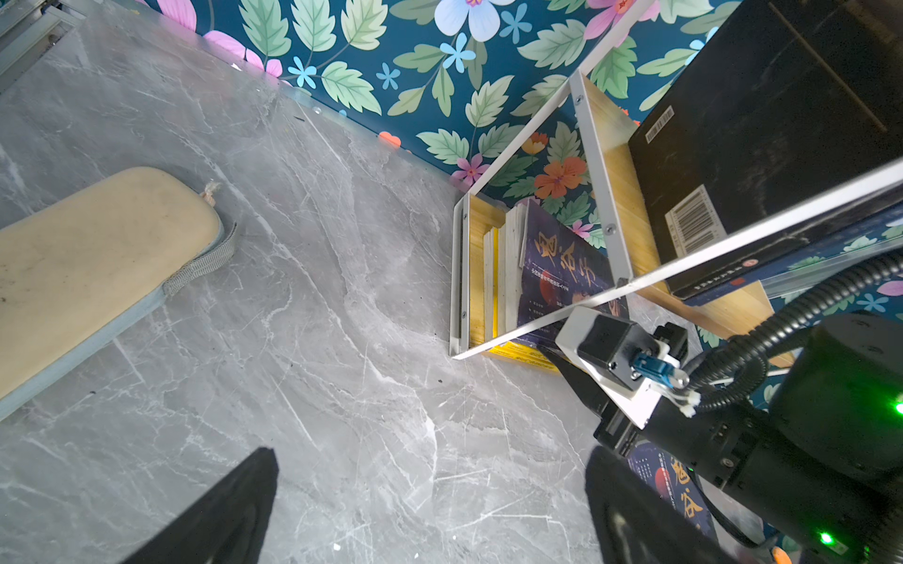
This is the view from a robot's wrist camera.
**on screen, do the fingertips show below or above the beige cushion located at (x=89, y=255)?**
below

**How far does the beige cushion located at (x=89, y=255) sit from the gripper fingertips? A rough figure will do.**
24 cm

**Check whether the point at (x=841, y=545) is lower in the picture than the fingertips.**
yes

